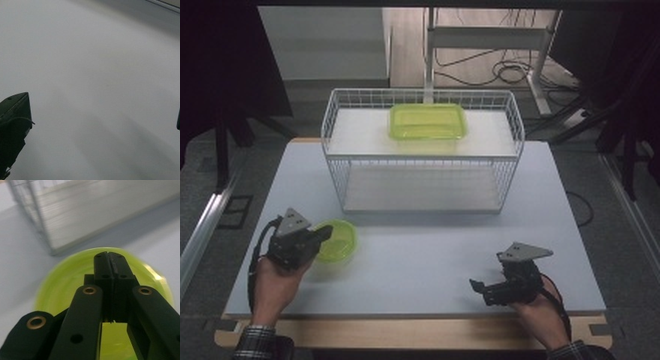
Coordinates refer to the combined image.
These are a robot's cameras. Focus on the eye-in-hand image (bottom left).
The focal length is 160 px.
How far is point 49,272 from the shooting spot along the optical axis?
0.714 feet

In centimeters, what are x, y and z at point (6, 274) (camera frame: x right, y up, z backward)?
(-10.9, -0.6, -21.7)

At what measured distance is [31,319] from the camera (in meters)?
0.064

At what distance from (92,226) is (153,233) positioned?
0.098 m

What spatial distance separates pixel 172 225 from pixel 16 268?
251 millimetres

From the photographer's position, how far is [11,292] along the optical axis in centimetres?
20.2

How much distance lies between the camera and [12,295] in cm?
19.9

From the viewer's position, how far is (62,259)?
0.755 ft

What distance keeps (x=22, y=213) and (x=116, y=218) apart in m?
0.165

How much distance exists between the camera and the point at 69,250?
0.237 meters

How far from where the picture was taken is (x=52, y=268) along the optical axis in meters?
0.221

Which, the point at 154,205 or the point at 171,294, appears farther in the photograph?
the point at 154,205

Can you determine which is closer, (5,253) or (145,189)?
(5,253)

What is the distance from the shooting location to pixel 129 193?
29.4 cm

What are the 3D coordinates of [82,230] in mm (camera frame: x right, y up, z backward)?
(-10, 58, -240)

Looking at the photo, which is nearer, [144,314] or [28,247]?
[144,314]

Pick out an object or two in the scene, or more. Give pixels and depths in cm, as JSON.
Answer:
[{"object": "lid", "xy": [67, 283], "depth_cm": 17.7}]

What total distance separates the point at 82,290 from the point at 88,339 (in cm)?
3.0
